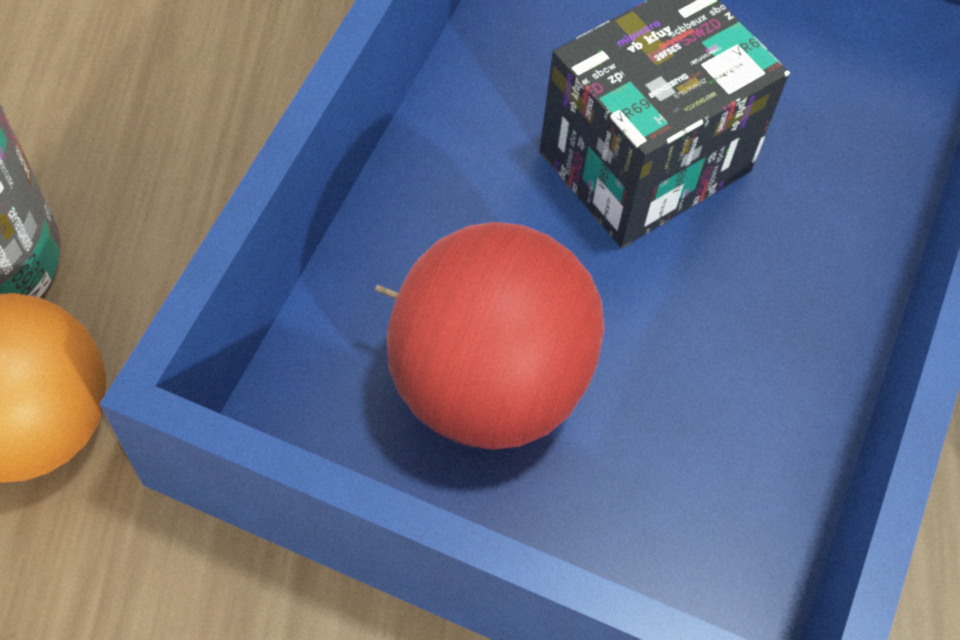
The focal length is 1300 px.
Measured from the camera, the farther of the box at (658, 111) and the spot at (870, 638) is the box at (658, 111).
The picture puts the spot at (887, 295) at a depth of 54.2 cm.
The spot at (904, 149) has a depth from the camera of 57.8 cm.
Of the pair the spot at (717, 254) and the spot at (234, 194), the one farther out is the spot at (717, 254).
The picture puts the spot at (874, 329) at a depth of 53.4 cm.
The camera is separated from the spot at (731, 485) by 50.0 cm.
The estimated distance from the spot at (874, 329) to the box at (658, 111) is 13.1 cm.
